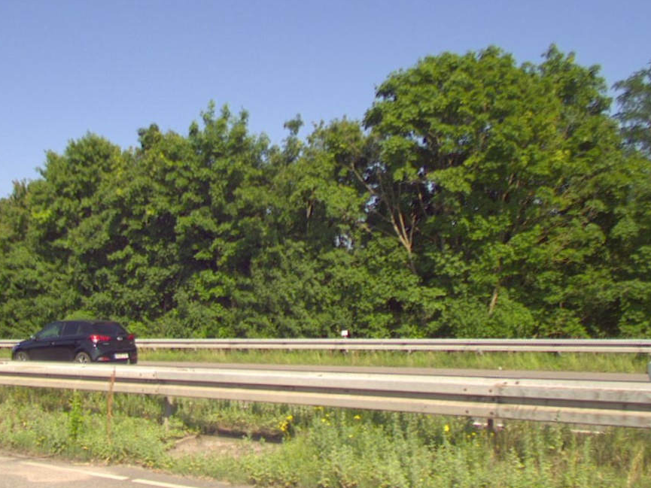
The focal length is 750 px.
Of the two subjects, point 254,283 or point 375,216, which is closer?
point 254,283

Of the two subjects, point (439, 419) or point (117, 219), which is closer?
point (439, 419)

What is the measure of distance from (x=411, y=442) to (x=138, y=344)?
38.6ft

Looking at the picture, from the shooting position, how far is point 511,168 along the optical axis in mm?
24061

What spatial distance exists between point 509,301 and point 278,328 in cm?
811

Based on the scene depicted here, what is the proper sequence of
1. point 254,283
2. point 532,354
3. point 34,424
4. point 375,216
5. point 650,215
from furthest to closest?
1. point 375,216
2. point 254,283
3. point 650,215
4. point 532,354
5. point 34,424

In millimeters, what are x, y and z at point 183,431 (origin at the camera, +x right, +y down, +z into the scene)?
(-1739, 2257, 9089)

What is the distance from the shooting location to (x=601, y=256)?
1239 inches

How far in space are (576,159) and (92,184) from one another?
19.4 m

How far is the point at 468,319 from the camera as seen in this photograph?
83.6ft

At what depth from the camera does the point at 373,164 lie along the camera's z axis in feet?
99.4

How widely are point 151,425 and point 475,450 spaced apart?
4.08m

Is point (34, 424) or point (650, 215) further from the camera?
point (650, 215)

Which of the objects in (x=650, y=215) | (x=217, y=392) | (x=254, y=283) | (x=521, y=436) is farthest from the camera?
(x=254, y=283)

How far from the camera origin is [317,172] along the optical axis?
2653cm

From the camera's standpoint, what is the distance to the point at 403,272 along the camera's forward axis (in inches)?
1064

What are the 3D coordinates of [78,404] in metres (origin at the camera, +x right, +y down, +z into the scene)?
(-3.48, 2.21, 10.17)

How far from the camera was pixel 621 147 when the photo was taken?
29686 millimetres

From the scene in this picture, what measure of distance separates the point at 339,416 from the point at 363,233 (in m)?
21.9

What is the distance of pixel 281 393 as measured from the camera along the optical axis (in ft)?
26.3

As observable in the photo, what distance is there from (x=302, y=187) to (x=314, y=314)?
4735 millimetres

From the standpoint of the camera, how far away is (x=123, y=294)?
107ft

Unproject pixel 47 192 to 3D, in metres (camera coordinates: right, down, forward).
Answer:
(-12.45, -2.36, 32.63)
